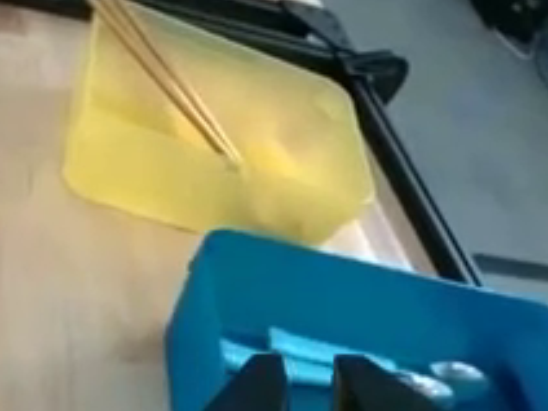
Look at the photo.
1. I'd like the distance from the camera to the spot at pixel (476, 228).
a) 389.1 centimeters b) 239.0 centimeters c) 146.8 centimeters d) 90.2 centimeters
b) 239.0 centimeters
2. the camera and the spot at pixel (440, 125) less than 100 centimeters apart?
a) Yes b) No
b) No
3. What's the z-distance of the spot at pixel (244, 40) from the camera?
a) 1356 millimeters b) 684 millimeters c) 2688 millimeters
b) 684 millimeters
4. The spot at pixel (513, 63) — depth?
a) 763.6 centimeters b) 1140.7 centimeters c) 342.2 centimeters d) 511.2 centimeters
c) 342.2 centimeters
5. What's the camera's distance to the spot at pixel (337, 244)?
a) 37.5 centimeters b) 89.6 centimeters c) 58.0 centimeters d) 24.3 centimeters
c) 58.0 centimeters
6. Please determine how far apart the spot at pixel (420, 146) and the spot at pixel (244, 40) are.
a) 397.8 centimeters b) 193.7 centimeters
b) 193.7 centimeters
